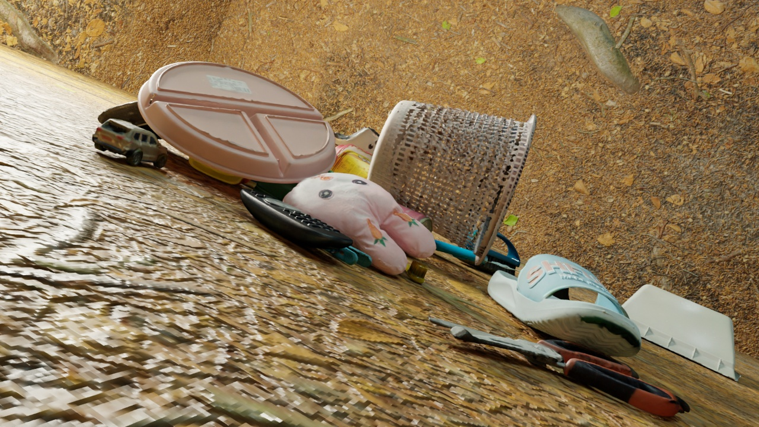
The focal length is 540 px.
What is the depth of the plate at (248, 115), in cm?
62.6
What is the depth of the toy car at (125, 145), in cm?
53.2
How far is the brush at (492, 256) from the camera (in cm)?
97.0
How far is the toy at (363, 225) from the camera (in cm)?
54.8
